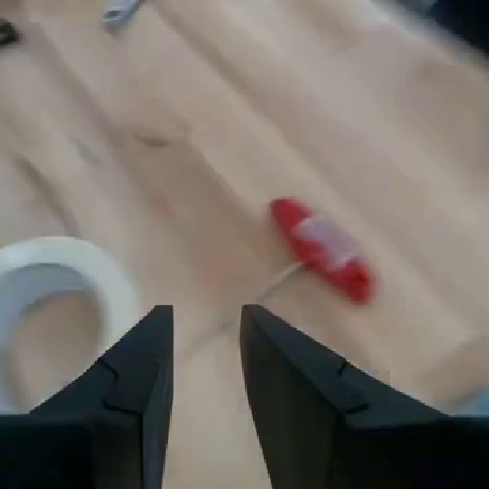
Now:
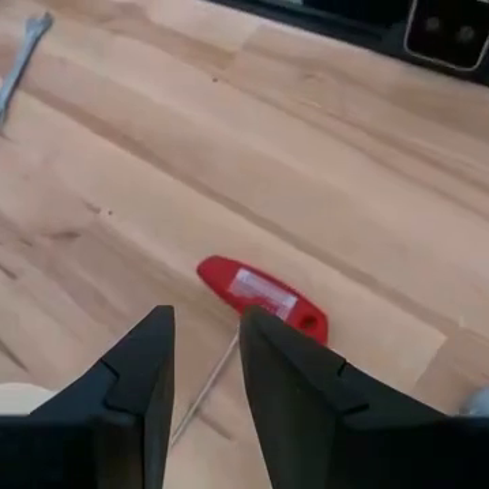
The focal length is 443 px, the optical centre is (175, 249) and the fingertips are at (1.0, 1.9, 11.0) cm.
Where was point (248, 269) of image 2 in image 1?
[316, 217]
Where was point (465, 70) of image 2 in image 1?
out of view
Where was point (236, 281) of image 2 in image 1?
[301, 225]
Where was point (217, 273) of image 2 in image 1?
[285, 213]
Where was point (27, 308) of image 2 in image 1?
[96, 192]
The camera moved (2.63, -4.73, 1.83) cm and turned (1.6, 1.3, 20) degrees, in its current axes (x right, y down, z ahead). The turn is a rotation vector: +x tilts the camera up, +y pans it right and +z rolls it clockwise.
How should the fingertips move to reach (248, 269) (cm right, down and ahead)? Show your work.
Match in image 1: (316, 217)
Lens distortion: small
Corrected for the turn = (316, 217) rotated by (-1.6, -1.3, -20) degrees = (288, 185)
Shift in y = 185 - 269 = -84 px
Pixels from centre = 185 - 249 = -64 px
Depth = (focal length * move down - pixels from centre * move ahead) / shift = (443 * (-4.73) - (-64) * 1.83) / (-84) = (-2095.39 - (-117.12)) / (-84) = -1978.27 / (-84) = 23.6 cm
Right of the camera = (x - centre x) * depth / focal length = (248 - 175) * 23.6 / 443 = 3.9 cm
Down from the camera = (y - centre y) * depth / focal length = (269 - 249) * 23.6 / 443 = 1.1 cm
From the fingertips = (right, down, depth) - fingertips = (3.9, 1.1, 23.6) - (1.0, 1.9, 11.0) = (2.9, -0.8, 12.6) cm
Is that point where the fingertips would close? no
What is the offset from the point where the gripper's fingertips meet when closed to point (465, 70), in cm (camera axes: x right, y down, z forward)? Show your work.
Match in image 1: out of view, so can't triangulate
Depth ≈ 24.5 cm
Right of the camera ≈ 16.3 cm
Down from the camera ≈ -10.1 cm
From the fingertips = (right, down, depth) - fingertips = (16.3, -10.1, 24.5) - (1.0, 1.9, 11.0) = (15.3, -12.0, 13.5) cm
Is that point where the fingertips would close? no
